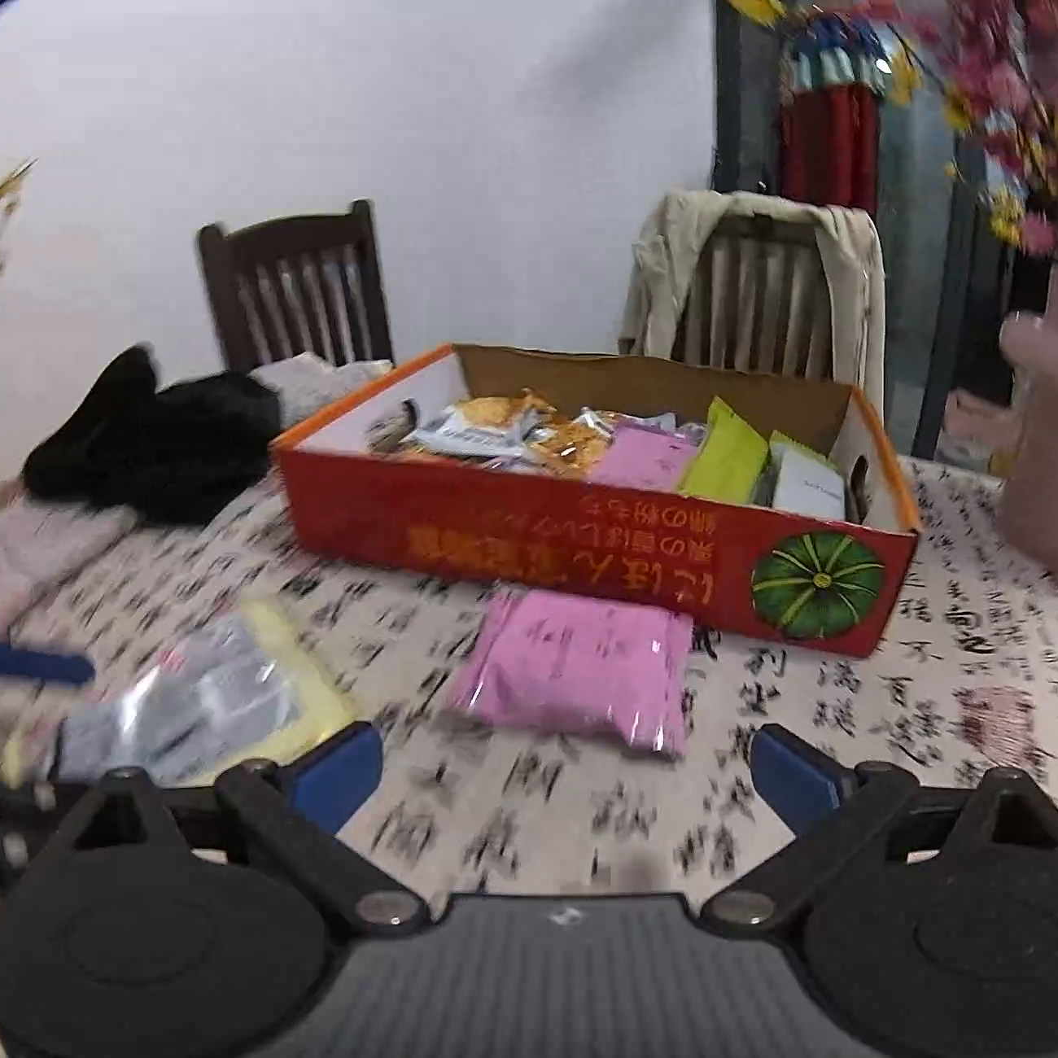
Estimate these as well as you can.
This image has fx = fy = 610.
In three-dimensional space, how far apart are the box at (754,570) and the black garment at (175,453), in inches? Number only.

16.5

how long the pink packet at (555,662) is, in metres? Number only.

0.086

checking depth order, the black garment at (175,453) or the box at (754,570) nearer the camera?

box

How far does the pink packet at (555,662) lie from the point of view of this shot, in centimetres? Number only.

22.9

